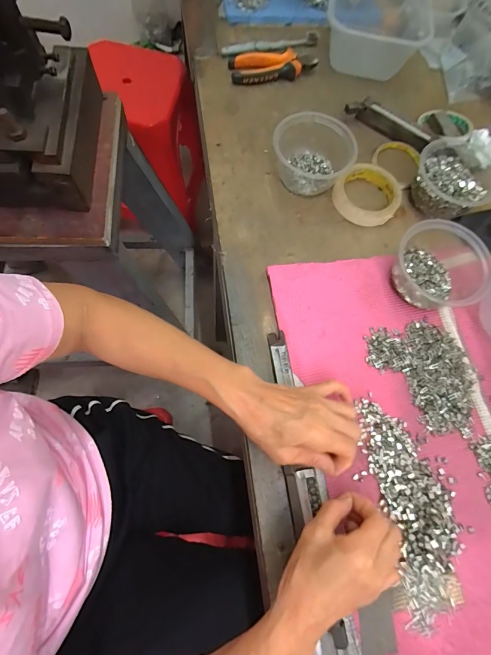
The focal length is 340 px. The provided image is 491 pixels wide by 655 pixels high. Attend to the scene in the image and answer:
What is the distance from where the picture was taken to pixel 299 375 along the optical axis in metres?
0.403

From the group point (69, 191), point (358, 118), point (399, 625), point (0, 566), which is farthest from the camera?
point (358, 118)

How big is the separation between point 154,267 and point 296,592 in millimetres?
1085

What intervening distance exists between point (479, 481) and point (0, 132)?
692 mm

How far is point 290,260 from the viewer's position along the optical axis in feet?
1.528

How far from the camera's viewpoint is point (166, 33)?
4.021 ft

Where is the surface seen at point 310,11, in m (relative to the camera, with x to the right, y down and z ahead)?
(0.121, -0.591, 0.627)

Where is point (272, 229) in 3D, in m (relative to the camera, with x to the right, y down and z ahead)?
(0.039, -0.140, 0.478)

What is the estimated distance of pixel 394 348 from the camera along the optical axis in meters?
0.416

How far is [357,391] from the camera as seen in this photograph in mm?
403

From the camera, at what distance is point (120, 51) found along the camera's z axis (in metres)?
0.848

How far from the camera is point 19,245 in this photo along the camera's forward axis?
1.616 ft

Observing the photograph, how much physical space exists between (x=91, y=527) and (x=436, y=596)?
377 millimetres

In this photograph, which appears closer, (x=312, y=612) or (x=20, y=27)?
(x=312, y=612)

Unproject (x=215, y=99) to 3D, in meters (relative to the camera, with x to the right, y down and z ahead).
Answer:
(-0.048, -0.366, 0.538)

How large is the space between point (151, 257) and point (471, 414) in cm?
105.2

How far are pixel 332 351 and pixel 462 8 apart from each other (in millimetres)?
683

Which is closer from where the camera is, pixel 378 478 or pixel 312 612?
pixel 312 612

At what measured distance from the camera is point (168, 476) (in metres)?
0.542

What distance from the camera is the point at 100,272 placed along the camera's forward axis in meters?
0.578

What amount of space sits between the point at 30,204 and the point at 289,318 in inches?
16.00

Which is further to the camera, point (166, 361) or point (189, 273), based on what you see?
point (189, 273)

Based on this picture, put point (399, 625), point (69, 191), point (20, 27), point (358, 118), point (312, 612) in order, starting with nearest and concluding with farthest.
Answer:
point (312, 612) < point (399, 625) < point (20, 27) < point (69, 191) < point (358, 118)
